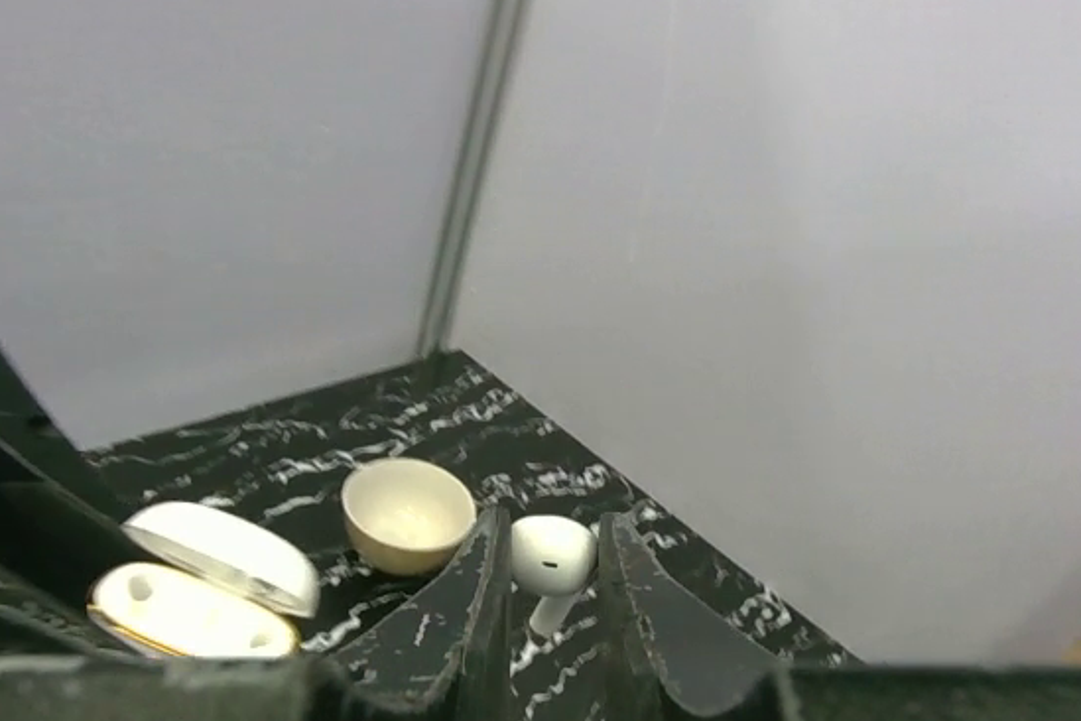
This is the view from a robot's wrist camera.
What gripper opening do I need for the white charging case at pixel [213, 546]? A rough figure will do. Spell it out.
Seventeen millimetres.
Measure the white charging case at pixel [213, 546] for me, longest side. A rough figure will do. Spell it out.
Fifty-two millimetres.
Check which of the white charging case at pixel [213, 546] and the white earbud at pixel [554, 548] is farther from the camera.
The white charging case.
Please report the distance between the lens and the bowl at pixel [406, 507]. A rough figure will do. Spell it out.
Seven hundred two millimetres.
